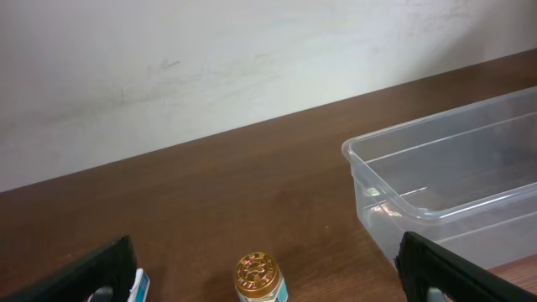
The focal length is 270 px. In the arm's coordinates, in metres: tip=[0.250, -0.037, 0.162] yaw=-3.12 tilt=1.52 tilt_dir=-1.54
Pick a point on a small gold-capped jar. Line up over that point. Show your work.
Small gold-capped jar: pixel (260, 283)
Spot straight below the gripper: below the picture
Error right in the picture ≈ -0.029 m
Error up in the picture ≈ 0.072 m
Picture right, in the arm's axes = (cos(yaw), sin(yaw)) = (cos(-3.12), sin(-3.12)) = (-1.000, -0.022)
Picture up, in the arm's axes = (-sin(yaw), cos(yaw)) = (0.022, -1.000)
Move = error right · picture right + error up · picture up = -0.029 · (-1.000, -0.022) + 0.072 · (0.022, -1.000) = (0.031, -0.071) m
Target = tip + move = (0.250, -0.037) + (0.031, -0.071) = (0.281, -0.108) m
Distance to move = √(0.031² + (-0.071)²) = 0.077 m
Lined up before moving (within 0.02 m)? 0.077 ≥ 0.02, so no
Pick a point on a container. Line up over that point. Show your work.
Container: pixel (445, 167)
Spot straight below the gripper: below the picture
Error right in the picture ≈ 0.197 m
Error up in the picture ≈ 0.220 m
Picture right, in the arm's axes = (cos(yaw), sin(yaw)) = (cos(-3.12), sin(-3.12)) = (-1.000, -0.022)
Picture up, in the arm's axes = (-sin(yaw), cos(yaw)) = (0.022, -1.000)
Move = error right · picture right + error up · picture up = 0.197 · (-1.000, -0.022) + 0.220 · (0.022, -1.000) = (-0.192, -0.224) m
Target = tip + move = (0.250, -0.037) + (-0.192, -0.224) = (0.058, -0.261) m
Distance to move = √((-0.192)² + (-0.224)²) = 0.295 m
Lined up before moving (within 0.02 m)? 0.295 ≥ 0.02, so no
